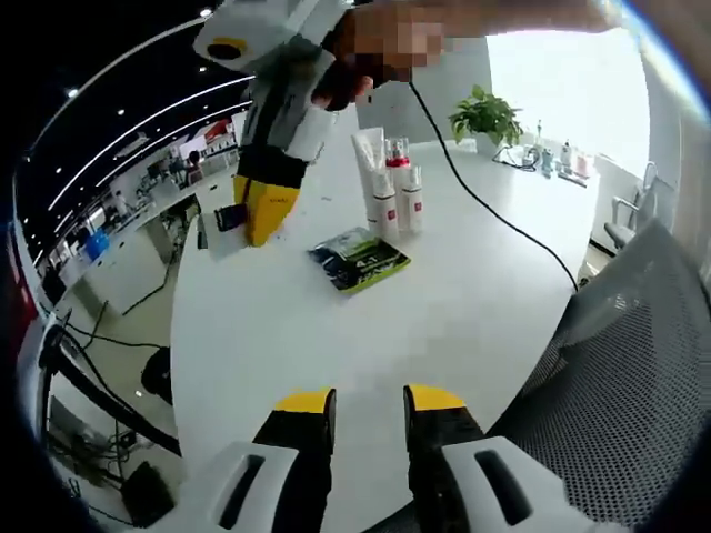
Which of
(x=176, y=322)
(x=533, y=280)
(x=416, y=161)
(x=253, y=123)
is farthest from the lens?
(x=416, y=161)

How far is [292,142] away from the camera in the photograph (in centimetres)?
10.5

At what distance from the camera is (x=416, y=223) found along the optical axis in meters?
0.395

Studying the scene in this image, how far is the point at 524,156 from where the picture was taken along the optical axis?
2.810 ft

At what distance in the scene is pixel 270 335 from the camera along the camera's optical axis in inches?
10.56

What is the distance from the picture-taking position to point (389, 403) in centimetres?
19.0

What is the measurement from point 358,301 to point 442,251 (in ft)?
0.529

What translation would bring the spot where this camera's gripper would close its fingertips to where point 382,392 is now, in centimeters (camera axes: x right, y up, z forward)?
(1.8, -5.4, 7.6)

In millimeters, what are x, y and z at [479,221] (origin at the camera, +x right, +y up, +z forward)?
(227, 118, 422)

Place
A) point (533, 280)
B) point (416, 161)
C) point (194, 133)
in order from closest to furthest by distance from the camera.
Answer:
1. point (533, 280)
2. point (416, 161)
3. point (194, 133)

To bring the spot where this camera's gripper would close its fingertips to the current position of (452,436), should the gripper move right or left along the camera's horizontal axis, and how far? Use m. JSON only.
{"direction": "right", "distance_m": 0.031}

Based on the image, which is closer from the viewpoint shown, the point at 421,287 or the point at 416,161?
the point at 421,287

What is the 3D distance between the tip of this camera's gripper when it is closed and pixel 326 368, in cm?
11.7

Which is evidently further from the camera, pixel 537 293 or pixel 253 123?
pixel 537 293

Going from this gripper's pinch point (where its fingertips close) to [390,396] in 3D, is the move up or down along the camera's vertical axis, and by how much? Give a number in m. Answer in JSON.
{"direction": "down", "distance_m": 0.057}

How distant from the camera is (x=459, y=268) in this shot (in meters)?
0.321

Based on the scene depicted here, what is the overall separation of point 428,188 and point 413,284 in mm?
398

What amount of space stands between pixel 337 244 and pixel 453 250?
0.199 m

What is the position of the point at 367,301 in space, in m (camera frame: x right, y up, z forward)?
(0.001, -0.027, 0.295)

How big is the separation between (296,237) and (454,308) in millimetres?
343

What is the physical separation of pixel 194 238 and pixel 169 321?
1461 millimetres

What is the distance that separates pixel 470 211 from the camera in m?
0.460

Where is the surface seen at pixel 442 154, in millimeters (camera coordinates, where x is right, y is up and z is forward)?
(366, 601, 968)

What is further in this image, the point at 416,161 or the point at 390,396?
the point at 416,161

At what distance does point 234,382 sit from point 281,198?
0.213 m

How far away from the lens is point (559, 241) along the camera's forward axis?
1.125 ft

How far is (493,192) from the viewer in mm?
541
